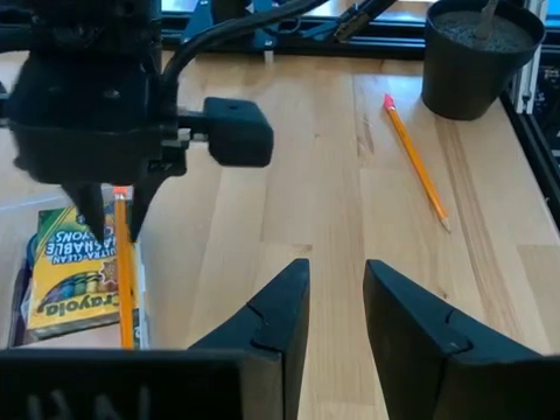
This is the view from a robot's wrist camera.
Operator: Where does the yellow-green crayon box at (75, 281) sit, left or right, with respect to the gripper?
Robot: left
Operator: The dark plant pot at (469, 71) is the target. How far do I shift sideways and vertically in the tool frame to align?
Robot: right by 16.0 centimeters, up by 6.1 centimeters
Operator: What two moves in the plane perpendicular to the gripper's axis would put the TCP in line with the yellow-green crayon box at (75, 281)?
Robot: left by 17.4 centimeters, down by 8.2 centimeters
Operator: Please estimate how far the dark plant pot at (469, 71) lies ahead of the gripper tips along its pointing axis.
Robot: 31.6 centimeters
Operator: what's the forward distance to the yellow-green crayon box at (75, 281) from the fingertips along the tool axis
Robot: 13.9 centimeters
